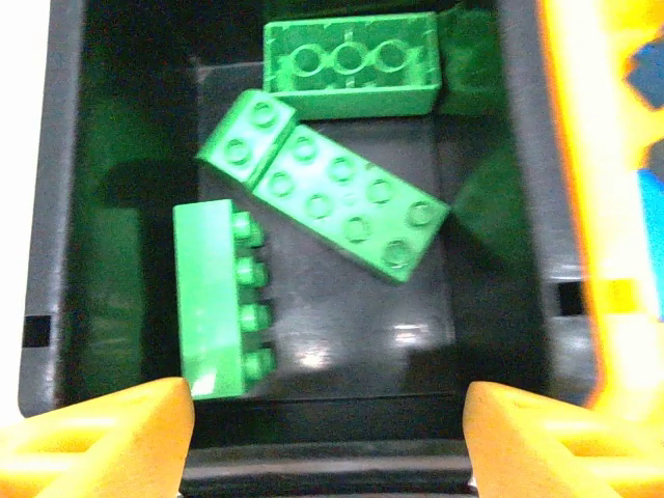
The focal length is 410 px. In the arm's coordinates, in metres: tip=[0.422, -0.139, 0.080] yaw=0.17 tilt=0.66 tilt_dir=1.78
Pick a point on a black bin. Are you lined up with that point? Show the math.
Black bin: at (63, 208)
Going straight down, the gripper lands at: (333, 376)
Error right in the picture ~ -0.062 m
Error up in the picture ~ 0.044 m
Picture right, in the arm's axes = (cos(yaw), sin(yaw)) = (cos(0.17), sin(0.17)) = (0.986, 0.169)
Picture up, in the arm's axes = (-sin(yaw), cos(yaw)) = (-0.169, 0.986)
Move = error right * picture right + error up * picture up = -0.062 * (0.986, 0.169) + 0.044 * (-0.169, 0.986) = (-0.069, 0.033) m
New position = tip + move = (0.422, -0.139) + (-0.069, 0.033) = (0.353, -0.106) m
Distance to move = sqrt((-0.069)**2 + 0.033**2) = 0.076 m
Lined up (within 0.02 m)? 0.076 >= 0.02, so no
